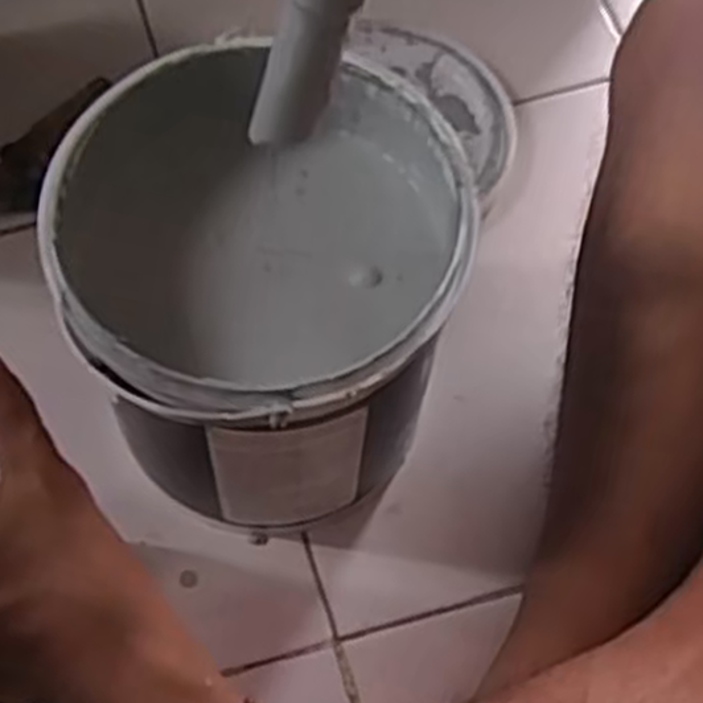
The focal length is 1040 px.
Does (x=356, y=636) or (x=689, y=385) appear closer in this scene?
(x=689, y=385)

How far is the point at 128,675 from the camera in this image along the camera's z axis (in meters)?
0.313

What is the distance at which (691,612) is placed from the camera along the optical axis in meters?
0.470

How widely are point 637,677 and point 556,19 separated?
46.9 cm

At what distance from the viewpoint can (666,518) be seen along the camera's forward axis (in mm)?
485

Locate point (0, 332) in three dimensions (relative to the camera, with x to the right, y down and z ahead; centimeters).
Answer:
(-21.3, -1.1, 61.1)

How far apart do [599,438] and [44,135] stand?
1.245 ft

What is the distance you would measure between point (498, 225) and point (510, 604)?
228 mm

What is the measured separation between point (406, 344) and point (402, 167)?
0.121 meters

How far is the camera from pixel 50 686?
322 mm

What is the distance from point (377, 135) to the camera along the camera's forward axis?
0.508 m

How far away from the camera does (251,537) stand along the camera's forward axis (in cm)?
55.3

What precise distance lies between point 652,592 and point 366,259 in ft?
0.662

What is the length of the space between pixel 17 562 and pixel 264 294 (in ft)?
0.619

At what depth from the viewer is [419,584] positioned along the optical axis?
0.547m

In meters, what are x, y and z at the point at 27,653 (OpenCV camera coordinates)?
(-0.102, 0.095, 0.312)

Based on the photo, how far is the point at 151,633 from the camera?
32.3 centimetres

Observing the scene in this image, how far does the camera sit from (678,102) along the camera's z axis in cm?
49.3

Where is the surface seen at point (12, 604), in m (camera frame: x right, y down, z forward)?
(-0.106, 0.079, 0.311)
